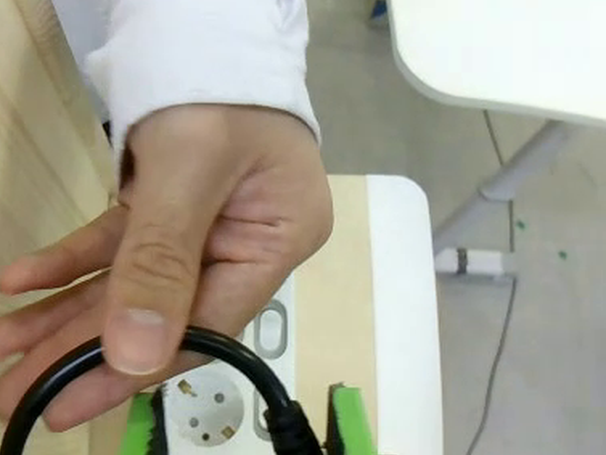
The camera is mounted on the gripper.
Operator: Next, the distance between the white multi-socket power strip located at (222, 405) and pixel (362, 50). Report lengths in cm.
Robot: Straight line: 140.2 cm.
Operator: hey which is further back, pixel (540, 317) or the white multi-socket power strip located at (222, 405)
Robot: Pixel (540, 317), by depth.
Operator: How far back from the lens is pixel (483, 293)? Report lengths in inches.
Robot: 53.4 in from the camera.
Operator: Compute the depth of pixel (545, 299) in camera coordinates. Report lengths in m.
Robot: Maybe 1.374 m.
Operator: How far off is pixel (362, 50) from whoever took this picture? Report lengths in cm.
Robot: The camera is 154.5 cm from pixel (362, 50).
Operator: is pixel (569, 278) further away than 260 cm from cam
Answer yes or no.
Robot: no
